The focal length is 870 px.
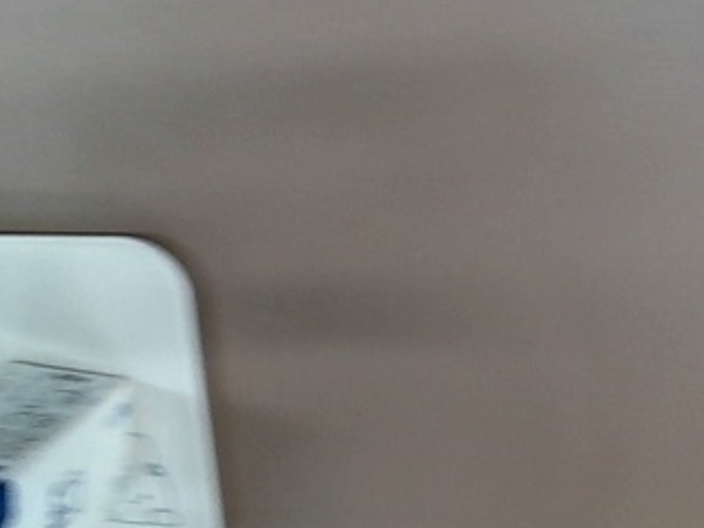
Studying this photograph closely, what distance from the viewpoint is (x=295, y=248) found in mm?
455

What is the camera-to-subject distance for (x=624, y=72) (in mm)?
389

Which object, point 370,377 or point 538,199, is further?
point 370,377

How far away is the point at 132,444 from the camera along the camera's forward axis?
0.512 meters

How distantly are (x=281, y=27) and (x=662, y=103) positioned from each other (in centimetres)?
18.2

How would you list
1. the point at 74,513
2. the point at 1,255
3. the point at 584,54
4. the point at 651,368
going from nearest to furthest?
1. the point at 584,54
2. the point at 651,368
3. the point at 74,513
4. the point at 1,255

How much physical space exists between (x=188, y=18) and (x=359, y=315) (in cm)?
16.7

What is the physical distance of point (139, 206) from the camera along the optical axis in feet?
1.544

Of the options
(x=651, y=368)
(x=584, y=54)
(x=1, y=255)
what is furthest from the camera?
(x=1, y=255)

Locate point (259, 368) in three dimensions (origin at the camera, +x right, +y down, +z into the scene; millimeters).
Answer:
(-50, 58, 482)

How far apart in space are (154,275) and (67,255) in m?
0.050

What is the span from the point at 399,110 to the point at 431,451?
0.607 ft

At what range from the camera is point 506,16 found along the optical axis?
0.396 metres

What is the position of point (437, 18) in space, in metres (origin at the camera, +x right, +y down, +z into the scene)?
(0.040, -0.112, 0.404)

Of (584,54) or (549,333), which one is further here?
(549,333)

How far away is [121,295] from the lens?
48.3 cm

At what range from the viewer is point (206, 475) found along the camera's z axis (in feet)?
1.657

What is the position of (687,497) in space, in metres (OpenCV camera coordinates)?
(0.181, 0.126, 0.441)

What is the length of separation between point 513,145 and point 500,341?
10.2 centimetres

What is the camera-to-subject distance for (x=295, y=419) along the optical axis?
19.13 inches

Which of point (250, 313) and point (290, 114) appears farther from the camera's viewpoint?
point (250, 313)

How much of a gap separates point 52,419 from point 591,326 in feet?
0.906

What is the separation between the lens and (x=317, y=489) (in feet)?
1.626
